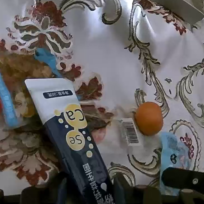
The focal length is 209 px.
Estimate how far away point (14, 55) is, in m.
0.177
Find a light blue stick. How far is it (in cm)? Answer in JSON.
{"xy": [1, 92], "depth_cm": 14.9}
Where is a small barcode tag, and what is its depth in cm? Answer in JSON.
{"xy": [130, 131], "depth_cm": 21.7}
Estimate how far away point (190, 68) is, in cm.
30.1
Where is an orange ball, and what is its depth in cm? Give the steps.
Pixel: (149, 118)
Opposite edges: (143, 102), (154, 134)
Size in the image = √((154 - 143)² + (134 - 102)²) = 34 px
True size ≈ 3.7 cm
Depth = focal length × true size / size in the image = 209 × 3.7 / 34 = 22.7 cm
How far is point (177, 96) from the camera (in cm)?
29.2
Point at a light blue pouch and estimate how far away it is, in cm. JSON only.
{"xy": [174, 155], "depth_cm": 21.0}
